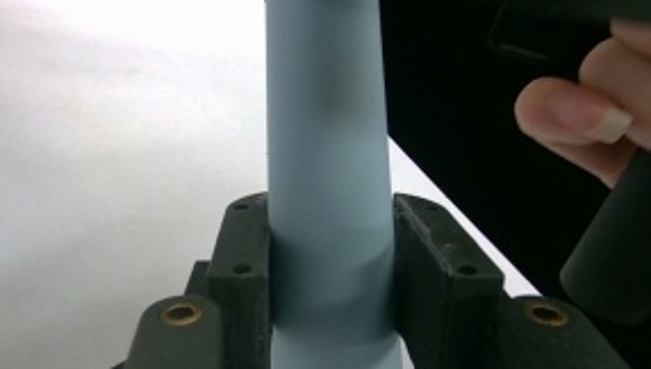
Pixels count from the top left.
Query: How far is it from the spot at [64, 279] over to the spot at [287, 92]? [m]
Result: The distance is about 0.097 m.
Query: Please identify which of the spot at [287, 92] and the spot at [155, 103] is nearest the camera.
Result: Going with the spot at [287, 92].
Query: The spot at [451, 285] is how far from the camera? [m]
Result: The depth is 0.077 m.
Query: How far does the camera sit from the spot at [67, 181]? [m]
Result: The camera is 0.165 m from the spot at [67, 181].
